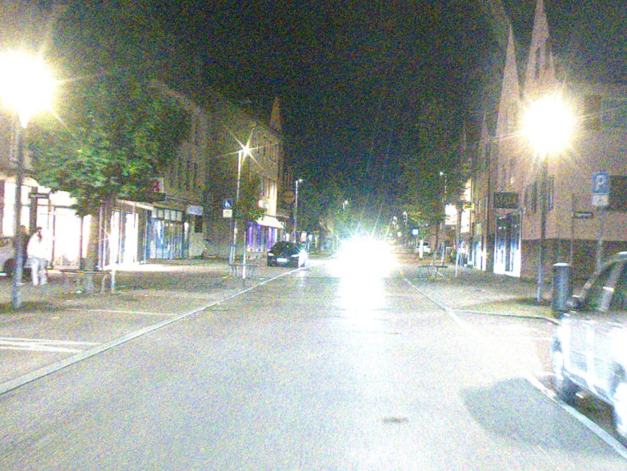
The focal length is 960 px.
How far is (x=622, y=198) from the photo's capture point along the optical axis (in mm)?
35895

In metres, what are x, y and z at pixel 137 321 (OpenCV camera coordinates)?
(-3.30, 1.55, 18.36)

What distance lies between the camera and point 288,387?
1060 centimetres

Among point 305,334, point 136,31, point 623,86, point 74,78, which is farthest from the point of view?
point 623,86

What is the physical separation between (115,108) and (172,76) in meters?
34.8

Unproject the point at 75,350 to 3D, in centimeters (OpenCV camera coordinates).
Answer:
(-326, 150, 1347)

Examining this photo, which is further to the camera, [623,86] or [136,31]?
[623,86]

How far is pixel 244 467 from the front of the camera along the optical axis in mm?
6854

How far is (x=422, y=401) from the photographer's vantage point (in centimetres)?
951

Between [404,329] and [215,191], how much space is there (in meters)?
50.4

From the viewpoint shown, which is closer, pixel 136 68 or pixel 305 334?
pixel 305 334

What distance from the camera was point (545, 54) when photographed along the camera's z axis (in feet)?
131

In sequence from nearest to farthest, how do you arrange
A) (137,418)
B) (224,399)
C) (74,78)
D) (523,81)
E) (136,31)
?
(137,418) < (224,399) < (74,78) < (136,31) < (523,81)

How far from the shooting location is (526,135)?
43.8m

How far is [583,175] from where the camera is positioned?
118ft

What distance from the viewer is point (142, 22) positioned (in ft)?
83.4

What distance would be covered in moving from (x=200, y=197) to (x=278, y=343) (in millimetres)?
50409

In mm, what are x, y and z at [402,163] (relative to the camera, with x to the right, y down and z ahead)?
(3771, -2911, 40364)

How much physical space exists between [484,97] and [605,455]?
173 ft

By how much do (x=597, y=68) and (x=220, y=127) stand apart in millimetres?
35788

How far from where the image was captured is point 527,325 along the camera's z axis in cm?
1925

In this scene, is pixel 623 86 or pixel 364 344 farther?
pixel 623 86

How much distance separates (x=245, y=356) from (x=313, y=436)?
18.4 ft
